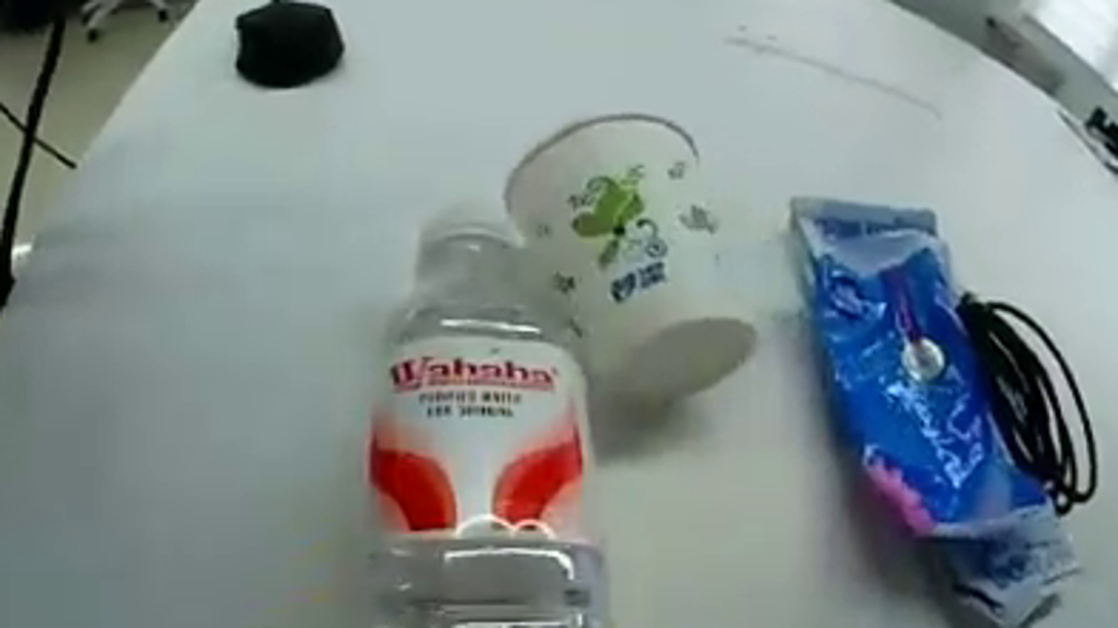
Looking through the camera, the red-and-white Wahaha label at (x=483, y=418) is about 12.4 centimetres away.
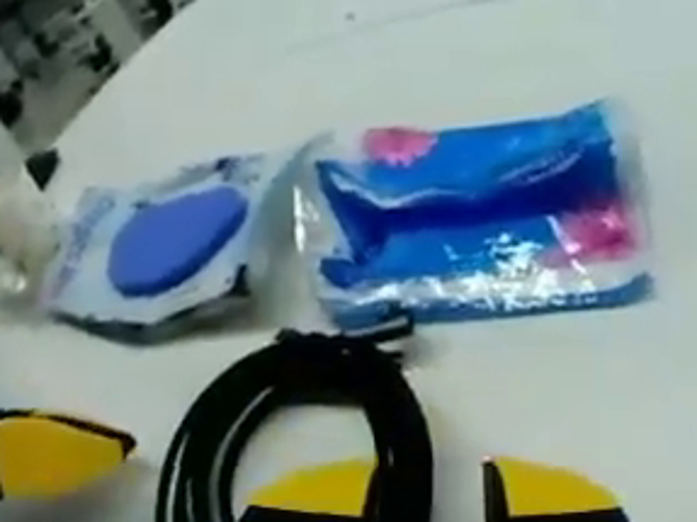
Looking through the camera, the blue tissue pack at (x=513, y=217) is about 19.5 centimetres away.
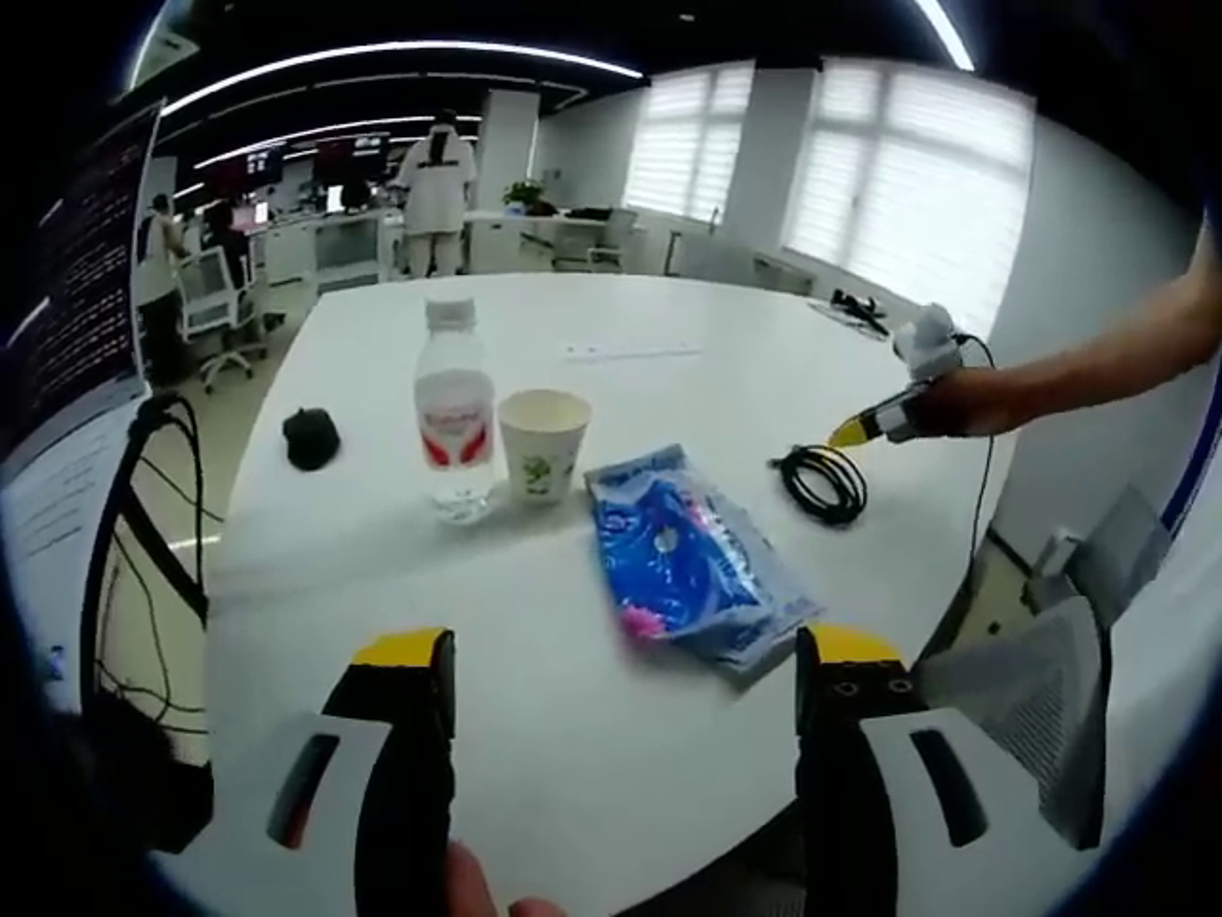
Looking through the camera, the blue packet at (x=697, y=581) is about 26.5 centimetres away.
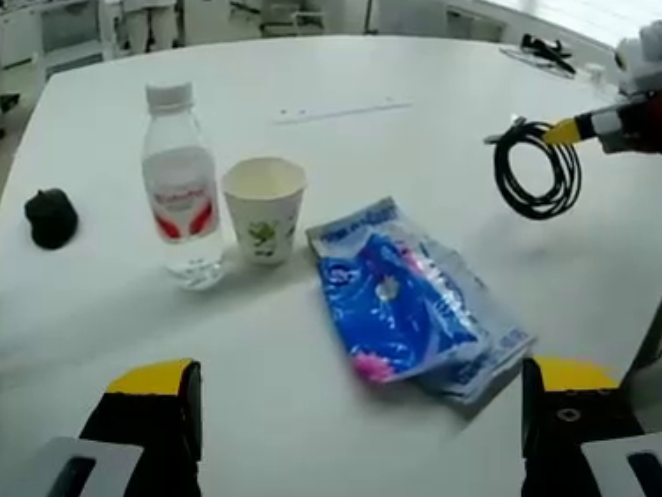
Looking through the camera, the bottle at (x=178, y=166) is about 23.2 centimetres away.
